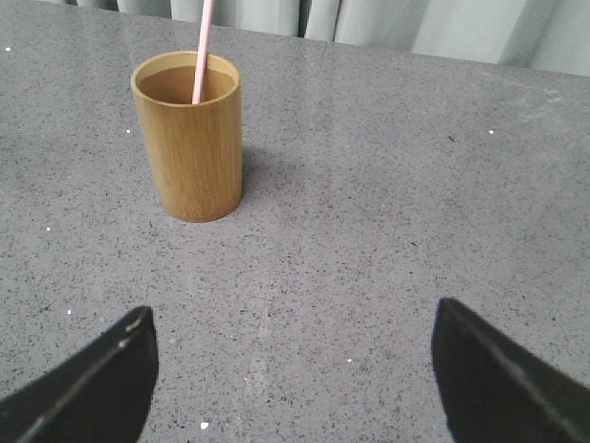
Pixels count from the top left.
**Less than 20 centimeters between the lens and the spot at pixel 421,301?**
Nope

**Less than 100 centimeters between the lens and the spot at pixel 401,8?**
Yep

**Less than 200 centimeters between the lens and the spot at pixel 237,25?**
Yep

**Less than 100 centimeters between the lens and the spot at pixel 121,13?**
Yep

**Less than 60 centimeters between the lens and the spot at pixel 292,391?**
Yep

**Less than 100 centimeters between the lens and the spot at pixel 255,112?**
Yep

